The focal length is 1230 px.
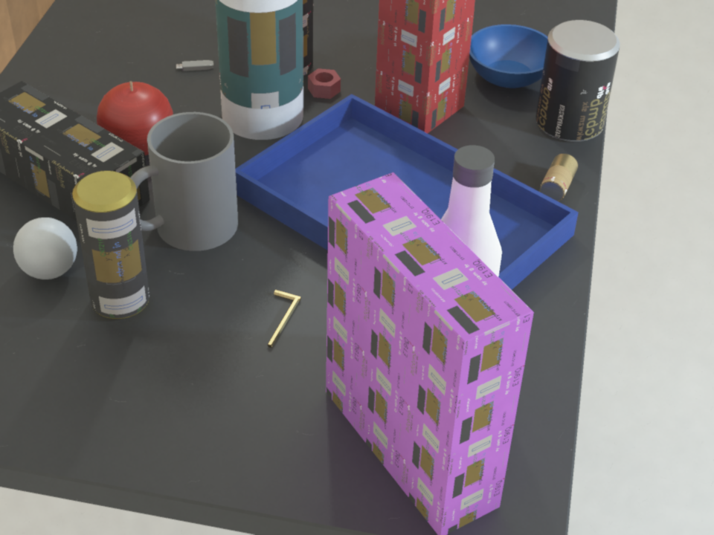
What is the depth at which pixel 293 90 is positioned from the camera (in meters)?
1.289

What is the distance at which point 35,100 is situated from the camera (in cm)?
124.8

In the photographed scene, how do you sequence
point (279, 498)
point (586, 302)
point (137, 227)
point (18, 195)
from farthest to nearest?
point (18, 195)
point (586, 302)
point (137, 227)
point (279, 498)

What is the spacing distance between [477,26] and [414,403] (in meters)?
0.712

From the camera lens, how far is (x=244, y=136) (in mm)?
1313

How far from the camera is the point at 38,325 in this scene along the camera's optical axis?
1.103 meters

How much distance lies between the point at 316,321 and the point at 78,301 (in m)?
0.218

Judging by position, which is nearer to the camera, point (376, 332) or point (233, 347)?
point (376, 332)

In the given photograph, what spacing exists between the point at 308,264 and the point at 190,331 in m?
0.137

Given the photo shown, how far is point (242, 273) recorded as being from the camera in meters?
1.160

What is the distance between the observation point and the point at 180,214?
1.151 m

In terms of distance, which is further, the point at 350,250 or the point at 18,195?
the point at 18,195

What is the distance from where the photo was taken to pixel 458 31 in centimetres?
127.8

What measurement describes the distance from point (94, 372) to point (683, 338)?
1604mm

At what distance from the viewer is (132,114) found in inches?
48.60

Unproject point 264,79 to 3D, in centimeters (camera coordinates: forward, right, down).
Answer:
(126.0, -9.5, -19.2)

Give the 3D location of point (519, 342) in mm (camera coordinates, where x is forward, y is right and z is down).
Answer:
(836, 110, 51)
